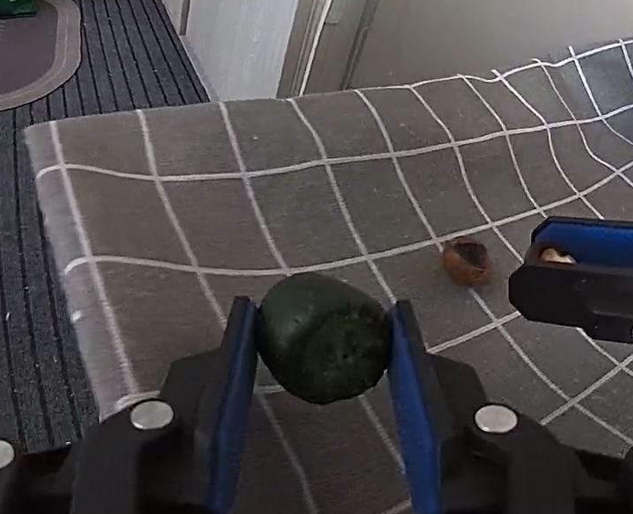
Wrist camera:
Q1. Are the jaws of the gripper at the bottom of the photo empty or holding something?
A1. Holding something

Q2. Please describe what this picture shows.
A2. A gripper with blue-lined jaws holds a dark green, rounded object above a cloth-covered surface, with a small brown object and part of another blue-lined gripper to the right.

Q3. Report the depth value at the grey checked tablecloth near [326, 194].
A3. The grey checked tablecloth near [326, 194] lies at roughly 19.7 centimeters from the camera.

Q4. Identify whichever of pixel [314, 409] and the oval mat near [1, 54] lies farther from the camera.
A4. In terms of distance to the camera, between pixel [314, 409] and the oval mat near [1, 54] the larger belongs to the oval mat near [1, 54].

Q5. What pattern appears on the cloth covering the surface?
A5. The cloth has a grid of white lines on a grey background.

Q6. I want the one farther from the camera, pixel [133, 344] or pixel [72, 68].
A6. Depth comparison of pixel [133, 344] and pixel [72, 68]: the farther is pixel [72, 68].

